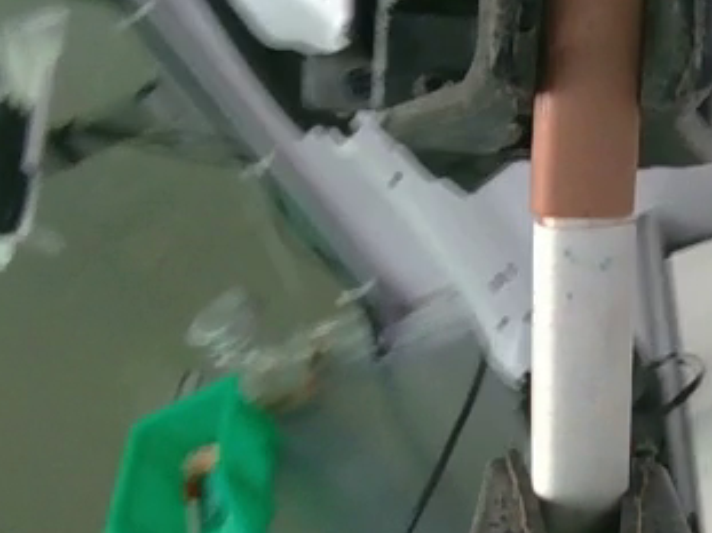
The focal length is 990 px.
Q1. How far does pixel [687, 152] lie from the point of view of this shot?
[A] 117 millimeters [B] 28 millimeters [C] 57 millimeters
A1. A

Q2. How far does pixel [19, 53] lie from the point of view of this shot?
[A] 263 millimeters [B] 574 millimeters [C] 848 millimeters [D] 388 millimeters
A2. C

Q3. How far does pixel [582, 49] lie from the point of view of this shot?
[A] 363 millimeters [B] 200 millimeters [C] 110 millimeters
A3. C

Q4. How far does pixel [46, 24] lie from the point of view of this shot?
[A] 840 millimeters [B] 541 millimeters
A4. A

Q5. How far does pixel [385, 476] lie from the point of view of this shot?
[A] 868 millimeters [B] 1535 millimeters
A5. A

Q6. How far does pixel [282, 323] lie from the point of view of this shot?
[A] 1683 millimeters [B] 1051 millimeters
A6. B

